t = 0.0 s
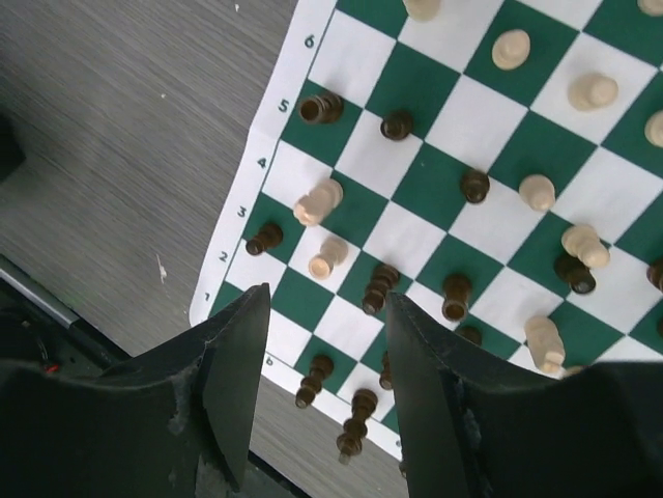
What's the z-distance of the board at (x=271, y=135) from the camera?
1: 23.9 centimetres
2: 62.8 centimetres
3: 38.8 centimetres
1
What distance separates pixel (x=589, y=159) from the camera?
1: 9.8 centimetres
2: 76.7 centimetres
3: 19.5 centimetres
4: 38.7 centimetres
3
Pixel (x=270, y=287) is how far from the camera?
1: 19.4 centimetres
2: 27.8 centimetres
2
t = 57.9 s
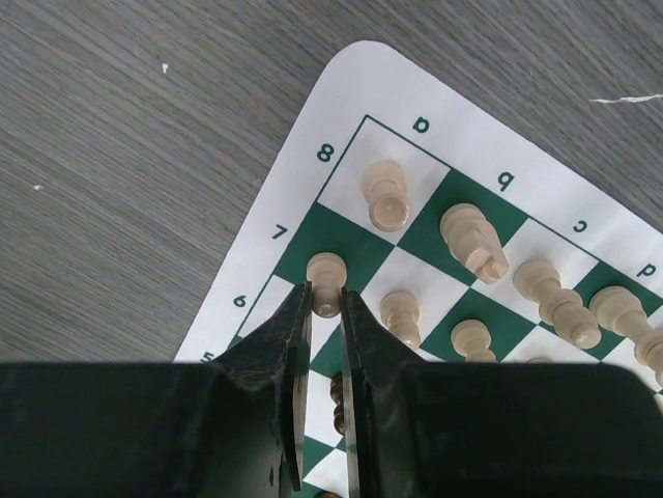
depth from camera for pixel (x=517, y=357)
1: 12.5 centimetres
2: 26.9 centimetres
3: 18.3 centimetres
3
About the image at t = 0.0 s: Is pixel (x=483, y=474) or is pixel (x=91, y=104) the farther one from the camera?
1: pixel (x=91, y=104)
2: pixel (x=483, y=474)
1
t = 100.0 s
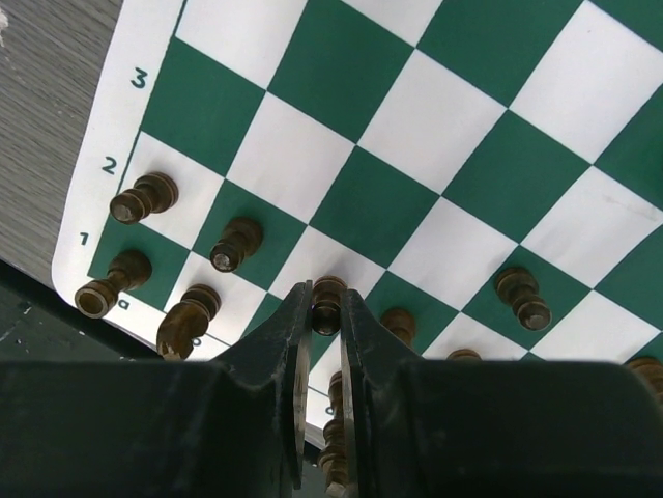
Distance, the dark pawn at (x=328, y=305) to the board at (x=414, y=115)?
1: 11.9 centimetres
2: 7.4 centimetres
2
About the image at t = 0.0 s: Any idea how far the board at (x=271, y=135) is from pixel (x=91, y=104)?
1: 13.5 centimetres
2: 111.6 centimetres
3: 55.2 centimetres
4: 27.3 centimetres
1
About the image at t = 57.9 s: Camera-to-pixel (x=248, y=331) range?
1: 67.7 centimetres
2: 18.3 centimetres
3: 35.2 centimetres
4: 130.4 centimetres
2
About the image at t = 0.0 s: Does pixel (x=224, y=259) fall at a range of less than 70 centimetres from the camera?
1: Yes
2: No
1
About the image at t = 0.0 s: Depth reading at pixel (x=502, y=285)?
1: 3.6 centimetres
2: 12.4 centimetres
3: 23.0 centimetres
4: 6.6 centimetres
3
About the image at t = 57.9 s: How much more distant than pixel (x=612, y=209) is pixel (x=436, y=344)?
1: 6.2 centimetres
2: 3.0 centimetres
2
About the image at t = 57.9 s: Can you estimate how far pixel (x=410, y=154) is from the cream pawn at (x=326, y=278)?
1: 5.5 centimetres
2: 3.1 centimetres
1
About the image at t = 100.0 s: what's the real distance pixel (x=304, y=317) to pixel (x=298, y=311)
0.4 centimetres
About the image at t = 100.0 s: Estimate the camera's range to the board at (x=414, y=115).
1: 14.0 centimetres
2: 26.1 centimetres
1
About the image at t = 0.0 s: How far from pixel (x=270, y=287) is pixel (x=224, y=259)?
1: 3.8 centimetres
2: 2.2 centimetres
1
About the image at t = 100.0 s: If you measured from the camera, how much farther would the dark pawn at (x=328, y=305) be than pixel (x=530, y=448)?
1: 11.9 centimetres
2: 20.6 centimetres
1
